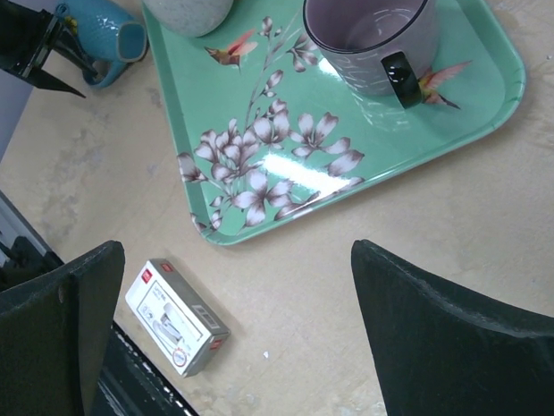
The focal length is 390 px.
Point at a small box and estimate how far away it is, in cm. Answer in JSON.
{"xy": [188, 331], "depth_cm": 36.7}
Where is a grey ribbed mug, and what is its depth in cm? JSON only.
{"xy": [190, 9], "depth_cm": 39.3}
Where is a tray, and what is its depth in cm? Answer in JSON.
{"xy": [288, 145], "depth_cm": 37.6}
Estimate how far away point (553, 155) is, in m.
0.270
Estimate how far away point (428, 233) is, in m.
0.305
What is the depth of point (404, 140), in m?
0.320
